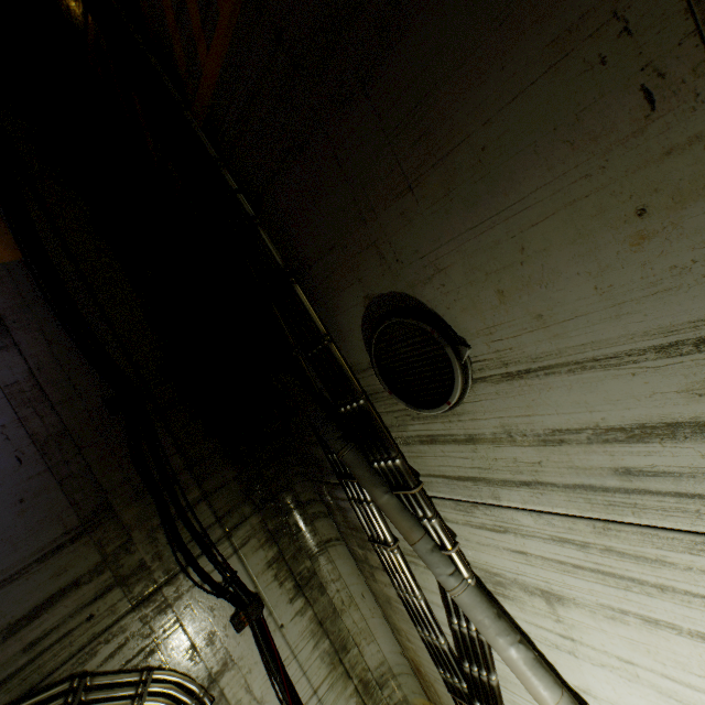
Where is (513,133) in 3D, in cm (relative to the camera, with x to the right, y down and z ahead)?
(73, -100, 160)

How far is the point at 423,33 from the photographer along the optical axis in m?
1.69

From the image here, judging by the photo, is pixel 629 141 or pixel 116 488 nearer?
pixel 629 141

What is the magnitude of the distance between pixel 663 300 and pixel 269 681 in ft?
18.6

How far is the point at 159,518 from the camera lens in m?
4.08

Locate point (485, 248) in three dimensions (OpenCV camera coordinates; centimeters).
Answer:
(72, -56, 191)

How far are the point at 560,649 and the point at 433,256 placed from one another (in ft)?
10.5

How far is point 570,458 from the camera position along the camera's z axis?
6.77ft

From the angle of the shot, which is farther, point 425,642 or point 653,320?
point 425,642

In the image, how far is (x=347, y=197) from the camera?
2416 mm

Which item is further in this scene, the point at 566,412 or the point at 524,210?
the point at 566,412

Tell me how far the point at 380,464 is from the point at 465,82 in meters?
2.78

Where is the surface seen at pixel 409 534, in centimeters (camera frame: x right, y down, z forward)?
(51, 162, 314)

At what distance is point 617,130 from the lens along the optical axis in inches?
53.8

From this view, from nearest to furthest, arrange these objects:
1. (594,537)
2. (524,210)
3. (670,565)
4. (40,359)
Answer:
(524,210)
(670,565)
(594,537)
(40,359)

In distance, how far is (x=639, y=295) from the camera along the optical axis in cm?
153

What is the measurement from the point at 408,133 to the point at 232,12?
1.70 metres

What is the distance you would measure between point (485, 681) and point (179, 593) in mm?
3386

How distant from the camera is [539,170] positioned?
62.7 inches

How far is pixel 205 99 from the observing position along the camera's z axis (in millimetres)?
3057

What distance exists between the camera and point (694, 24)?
114 centimetres

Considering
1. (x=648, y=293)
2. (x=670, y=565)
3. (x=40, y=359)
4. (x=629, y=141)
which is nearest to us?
(x=629, y=141)

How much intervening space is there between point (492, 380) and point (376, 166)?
1.51 m
